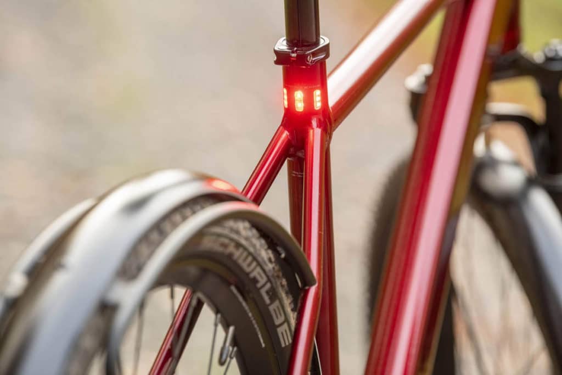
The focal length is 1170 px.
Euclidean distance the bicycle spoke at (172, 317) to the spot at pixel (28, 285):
18.8cm
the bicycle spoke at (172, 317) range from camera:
88.3cm
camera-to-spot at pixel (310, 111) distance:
91.8cm
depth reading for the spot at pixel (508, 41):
122.9cm
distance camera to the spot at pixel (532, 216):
120.0cm
